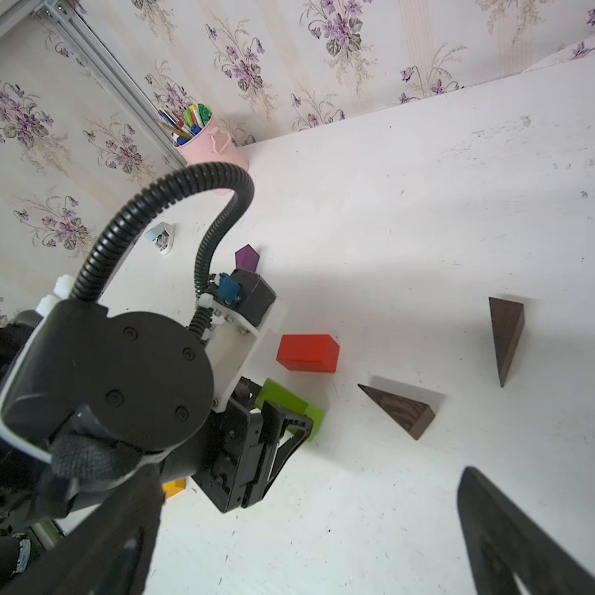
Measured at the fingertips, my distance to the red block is 25.2 centimeters.
